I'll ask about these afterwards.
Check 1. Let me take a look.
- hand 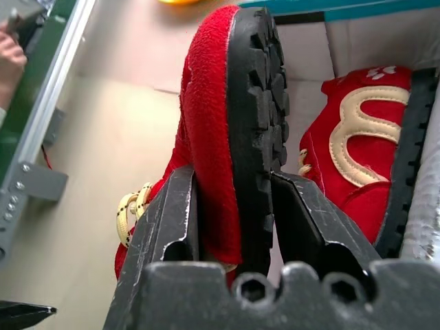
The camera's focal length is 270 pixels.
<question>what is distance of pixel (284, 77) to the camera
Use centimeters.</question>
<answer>11.8</answer>
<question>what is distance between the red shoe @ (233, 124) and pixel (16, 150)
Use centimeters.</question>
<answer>37.0</answer>
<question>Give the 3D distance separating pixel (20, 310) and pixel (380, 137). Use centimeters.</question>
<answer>25.0</answer>
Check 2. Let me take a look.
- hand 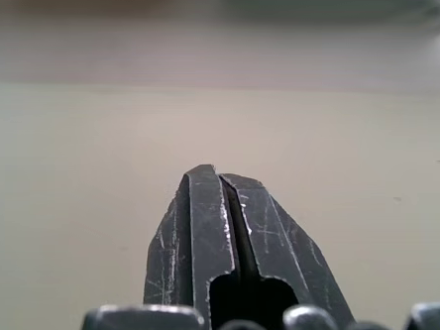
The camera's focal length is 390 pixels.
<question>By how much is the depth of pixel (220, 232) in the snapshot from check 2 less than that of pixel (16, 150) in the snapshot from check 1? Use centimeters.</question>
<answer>26.9</answer>
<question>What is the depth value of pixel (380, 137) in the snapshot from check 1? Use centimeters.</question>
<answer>16.3</answer>
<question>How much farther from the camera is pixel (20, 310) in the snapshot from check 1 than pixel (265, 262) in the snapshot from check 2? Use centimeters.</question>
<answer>10.7</answer>
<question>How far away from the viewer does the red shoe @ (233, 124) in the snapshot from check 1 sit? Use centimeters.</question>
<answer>7.3</answer>
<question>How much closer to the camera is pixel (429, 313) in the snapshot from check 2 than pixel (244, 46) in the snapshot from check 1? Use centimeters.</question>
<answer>2.0</answer>
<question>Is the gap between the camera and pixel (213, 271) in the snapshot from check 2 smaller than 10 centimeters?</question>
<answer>yes</answer>
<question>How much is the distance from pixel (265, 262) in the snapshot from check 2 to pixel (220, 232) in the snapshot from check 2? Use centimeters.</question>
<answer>0.9</answer>
